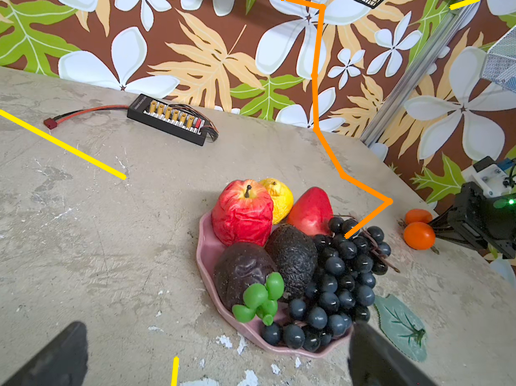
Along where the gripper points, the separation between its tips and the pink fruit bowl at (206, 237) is 0.196 m.
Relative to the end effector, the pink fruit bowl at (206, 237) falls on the left.
